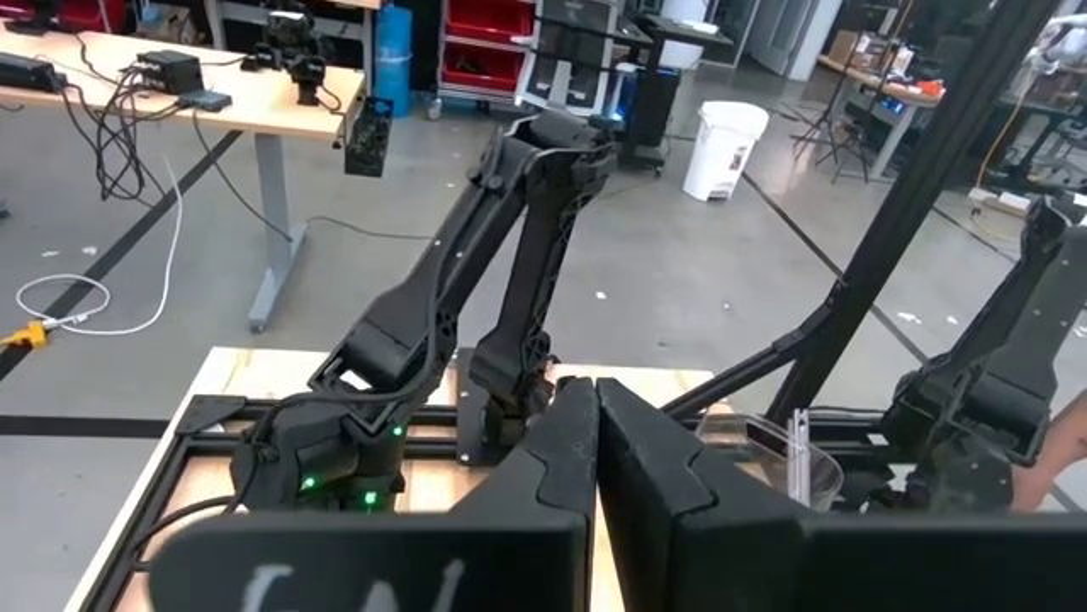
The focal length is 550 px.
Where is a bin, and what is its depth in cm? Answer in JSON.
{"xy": [734, 119], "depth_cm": 359.3}
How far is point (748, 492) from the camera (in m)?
0.06
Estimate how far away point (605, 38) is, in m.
3.12
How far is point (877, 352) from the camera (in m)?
2.64
